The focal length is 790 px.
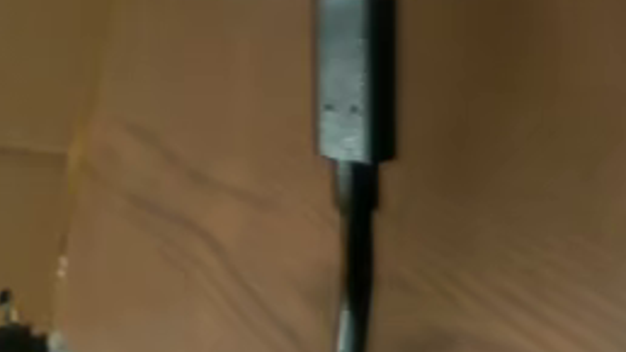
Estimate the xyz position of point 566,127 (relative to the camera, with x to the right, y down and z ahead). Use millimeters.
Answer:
(113, -22, 345)

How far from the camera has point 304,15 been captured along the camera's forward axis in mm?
531

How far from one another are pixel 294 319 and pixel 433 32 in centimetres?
20.8

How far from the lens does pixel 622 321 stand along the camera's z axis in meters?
0.320

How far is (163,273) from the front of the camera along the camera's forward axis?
2.261ft

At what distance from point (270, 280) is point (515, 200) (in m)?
0.222

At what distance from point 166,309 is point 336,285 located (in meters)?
0.247

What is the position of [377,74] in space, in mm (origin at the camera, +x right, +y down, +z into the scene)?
(8, -13, 100)

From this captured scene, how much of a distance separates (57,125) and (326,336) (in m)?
0.520

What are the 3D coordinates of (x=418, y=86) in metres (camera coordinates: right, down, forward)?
(0.059, -0.050, 0.430)

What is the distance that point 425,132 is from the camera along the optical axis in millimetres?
423

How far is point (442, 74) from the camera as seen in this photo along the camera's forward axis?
0.414 m

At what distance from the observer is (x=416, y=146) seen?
0.429m

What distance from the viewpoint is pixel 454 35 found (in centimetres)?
40.8

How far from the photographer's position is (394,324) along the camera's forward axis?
435mm

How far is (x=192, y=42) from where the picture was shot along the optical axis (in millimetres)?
681
